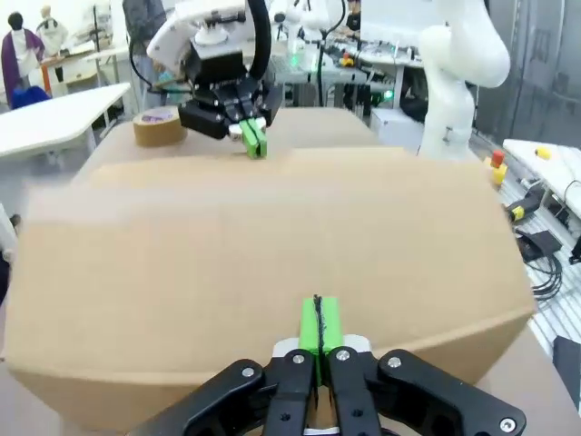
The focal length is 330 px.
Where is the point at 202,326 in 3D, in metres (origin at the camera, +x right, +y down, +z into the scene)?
(-0.044, 0.054, 0.161)

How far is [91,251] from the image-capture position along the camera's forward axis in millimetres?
188

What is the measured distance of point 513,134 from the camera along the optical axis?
2.819 metres

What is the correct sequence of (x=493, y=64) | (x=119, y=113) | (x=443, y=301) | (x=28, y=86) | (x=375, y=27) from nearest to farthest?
(x=443, y=301), (x=493, y=64), (x=375, y=27), (x=28, y=86), (x=119, y=113)

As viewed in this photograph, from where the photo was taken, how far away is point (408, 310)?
168mm

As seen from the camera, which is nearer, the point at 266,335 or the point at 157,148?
the point at 266,335

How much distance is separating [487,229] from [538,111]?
336.2cm

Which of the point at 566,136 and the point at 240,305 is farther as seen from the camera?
the point at 566,136

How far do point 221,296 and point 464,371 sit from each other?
0.592 ft

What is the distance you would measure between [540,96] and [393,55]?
1.720m

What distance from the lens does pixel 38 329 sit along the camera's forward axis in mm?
147

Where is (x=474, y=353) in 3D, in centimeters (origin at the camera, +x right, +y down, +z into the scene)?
(12.2, 8.7, 18.1)

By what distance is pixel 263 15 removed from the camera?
0.306 m

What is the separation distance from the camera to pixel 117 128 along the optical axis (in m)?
0.698

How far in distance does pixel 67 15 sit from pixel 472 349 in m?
5.057

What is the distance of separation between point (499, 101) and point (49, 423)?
12.788 feet

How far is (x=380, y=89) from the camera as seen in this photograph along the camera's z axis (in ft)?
7.109

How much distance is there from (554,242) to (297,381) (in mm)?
793

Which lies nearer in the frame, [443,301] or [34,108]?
[443,301]

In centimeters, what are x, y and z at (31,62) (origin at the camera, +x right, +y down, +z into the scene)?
(-301.2, -186.7, 266.2)

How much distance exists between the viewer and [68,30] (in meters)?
3.162

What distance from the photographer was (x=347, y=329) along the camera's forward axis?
0.529 feet

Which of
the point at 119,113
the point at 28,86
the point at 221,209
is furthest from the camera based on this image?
the point at 119,113
